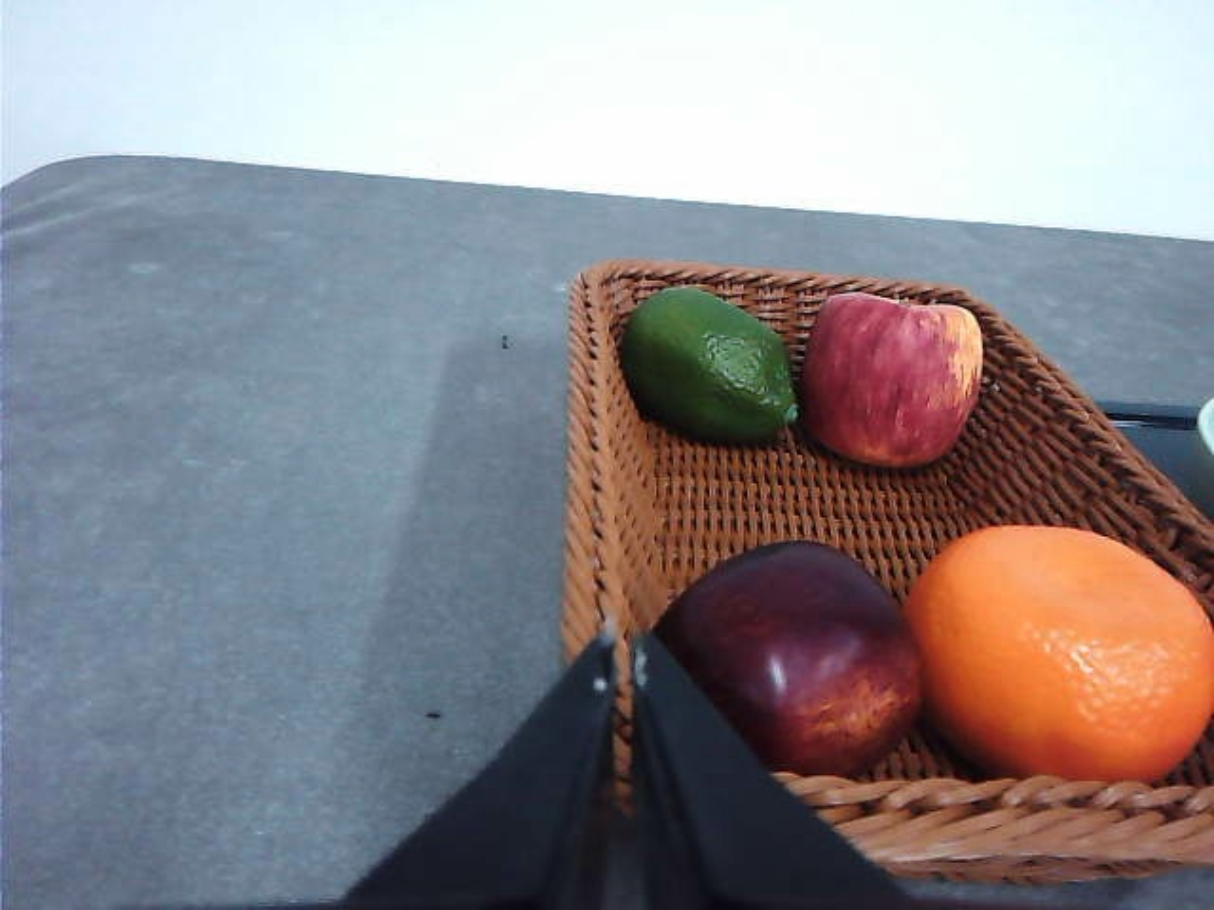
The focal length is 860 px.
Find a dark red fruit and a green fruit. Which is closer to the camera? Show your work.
Dark red fruit: at (797, 655), depth ≈ 19.9 cm
Green fruit: at (706, 366), depth ≈ 35.0 cm
Comparison: 19.9 < 35.0
Answer: dark red fruit
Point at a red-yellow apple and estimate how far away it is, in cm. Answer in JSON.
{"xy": [892, 376], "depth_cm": 33.2}
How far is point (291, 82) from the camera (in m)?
0.646
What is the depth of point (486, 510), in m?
0.341
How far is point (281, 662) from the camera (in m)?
0.268
